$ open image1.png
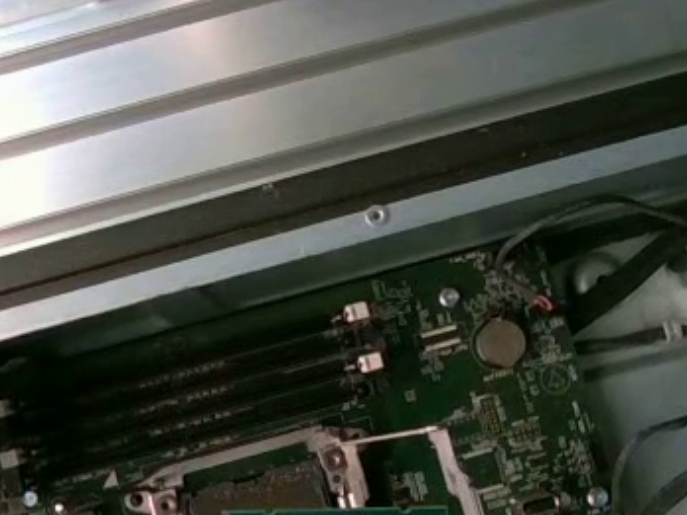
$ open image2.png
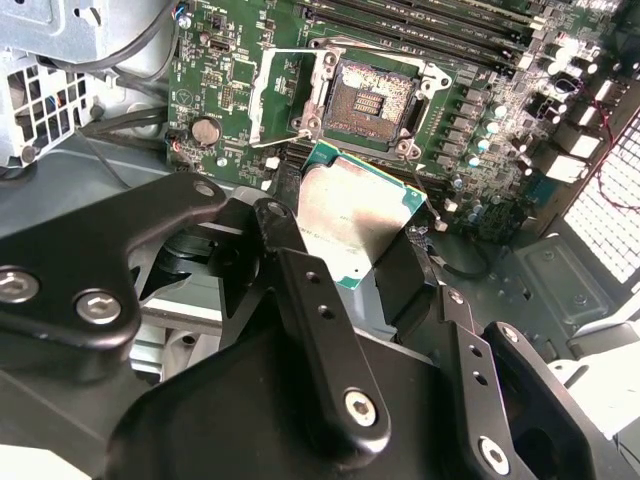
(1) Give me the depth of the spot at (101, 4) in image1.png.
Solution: roughly 34 cm
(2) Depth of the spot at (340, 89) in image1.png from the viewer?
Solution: roughly 34 cm
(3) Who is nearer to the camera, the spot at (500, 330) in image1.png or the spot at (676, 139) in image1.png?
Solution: the spot at (676, 139) in image1.png
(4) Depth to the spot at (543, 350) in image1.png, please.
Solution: roughly 33 cm
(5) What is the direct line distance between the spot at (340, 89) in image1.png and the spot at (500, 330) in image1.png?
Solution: roughly 12 cm
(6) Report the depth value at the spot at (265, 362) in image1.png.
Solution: roughly 32 cm
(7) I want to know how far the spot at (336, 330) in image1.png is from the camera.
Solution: roughly 32 cm
